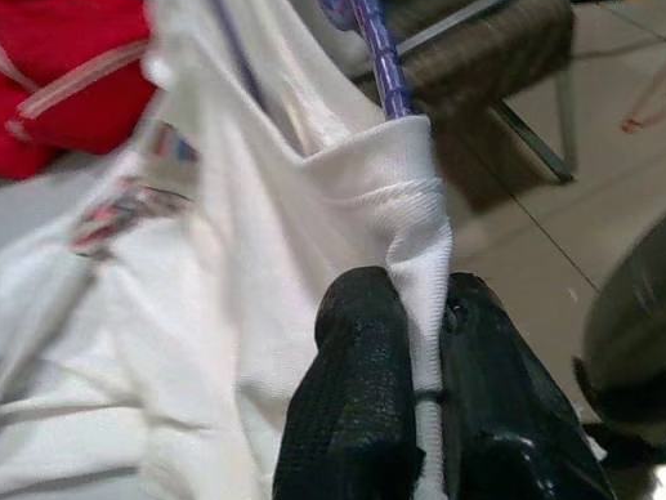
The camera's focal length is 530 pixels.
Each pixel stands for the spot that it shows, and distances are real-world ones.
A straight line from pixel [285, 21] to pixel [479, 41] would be 80.4 cm long.
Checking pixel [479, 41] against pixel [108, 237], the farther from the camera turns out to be pixel [479, 41].
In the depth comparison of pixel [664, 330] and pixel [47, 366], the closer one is pixel [47, 366].
